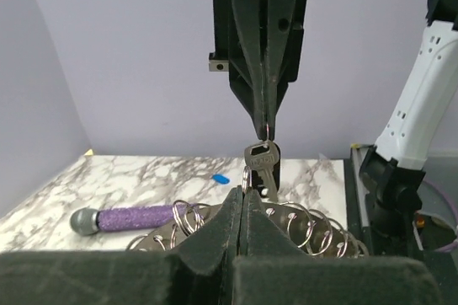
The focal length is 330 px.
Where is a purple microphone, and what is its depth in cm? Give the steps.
Position in the image: (87, 222)
Opposite edges: (121, 208), (122, 230)
Size in pixels = √((122 − 121)² + (230 − 208)²) = 22 px
Actual size ≈ 4.0 cm
Depth = focal length × actual size / size in pixels = 330 × 4.0 / 22 = 60.0 cm
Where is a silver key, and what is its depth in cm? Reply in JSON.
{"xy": [261, 156], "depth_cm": 23.5}
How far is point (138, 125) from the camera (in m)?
0.91
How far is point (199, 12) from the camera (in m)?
0.73
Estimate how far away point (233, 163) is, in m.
0.82
